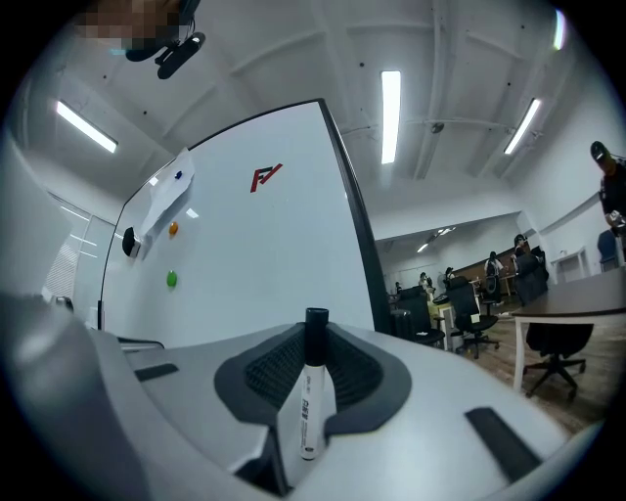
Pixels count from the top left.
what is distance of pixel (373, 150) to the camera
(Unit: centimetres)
It's about 247.7 centimetres away.
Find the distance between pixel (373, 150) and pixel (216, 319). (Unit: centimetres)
It's about 332.3 centimetres.
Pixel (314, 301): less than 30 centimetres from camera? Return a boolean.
True
